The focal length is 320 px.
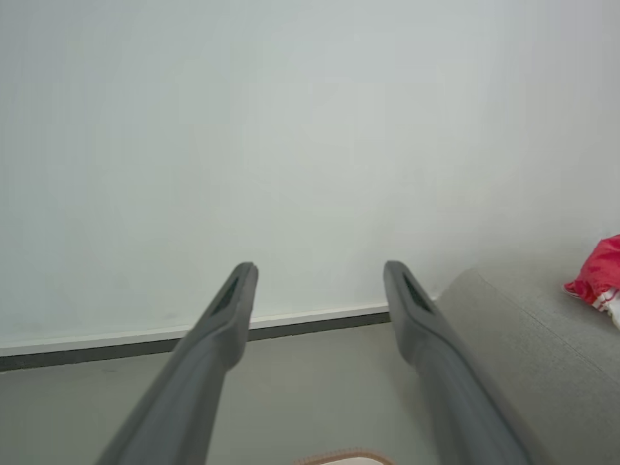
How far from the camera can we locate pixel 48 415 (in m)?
0.54

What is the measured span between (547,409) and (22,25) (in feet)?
2.92

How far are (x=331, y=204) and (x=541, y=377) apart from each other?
1.528ft

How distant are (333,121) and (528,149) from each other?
53.5cm

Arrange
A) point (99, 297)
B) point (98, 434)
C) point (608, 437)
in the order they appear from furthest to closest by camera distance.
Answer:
point (99, 297) → point (98, 434) → point (608, 437)

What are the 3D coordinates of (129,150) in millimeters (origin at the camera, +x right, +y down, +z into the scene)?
(-295, -135, 518)

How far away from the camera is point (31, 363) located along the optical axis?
0.61 meters

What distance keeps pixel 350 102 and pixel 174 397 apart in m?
0.61

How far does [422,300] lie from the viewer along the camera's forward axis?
8.8 cm

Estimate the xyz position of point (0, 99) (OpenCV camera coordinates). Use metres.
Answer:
(-0.441, -0.190, 0.437)

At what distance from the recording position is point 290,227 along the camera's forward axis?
67.4 cm

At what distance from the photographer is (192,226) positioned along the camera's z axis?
606mm

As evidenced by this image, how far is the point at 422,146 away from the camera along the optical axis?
687 millimetres

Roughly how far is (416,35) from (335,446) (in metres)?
0.78

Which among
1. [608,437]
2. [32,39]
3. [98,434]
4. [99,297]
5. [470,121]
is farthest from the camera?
[470,121]

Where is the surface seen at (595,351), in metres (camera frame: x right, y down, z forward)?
(0.388, 0.160, 0.399)

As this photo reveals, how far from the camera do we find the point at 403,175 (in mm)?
706

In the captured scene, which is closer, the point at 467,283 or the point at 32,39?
the point at 32,39

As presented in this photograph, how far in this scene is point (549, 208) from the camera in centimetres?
90.6

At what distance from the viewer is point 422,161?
2.303 ft

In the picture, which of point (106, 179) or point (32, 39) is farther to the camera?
point (106, 179)

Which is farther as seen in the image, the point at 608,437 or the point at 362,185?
the point at 362,185

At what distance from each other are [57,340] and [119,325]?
118 mm
